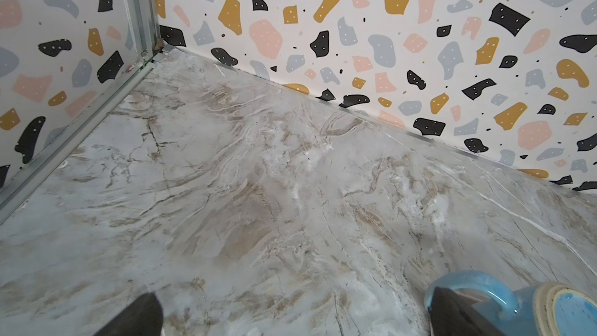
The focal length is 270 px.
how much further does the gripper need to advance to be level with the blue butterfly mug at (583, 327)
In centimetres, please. roughly 6.6 cm
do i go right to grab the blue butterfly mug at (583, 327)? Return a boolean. true
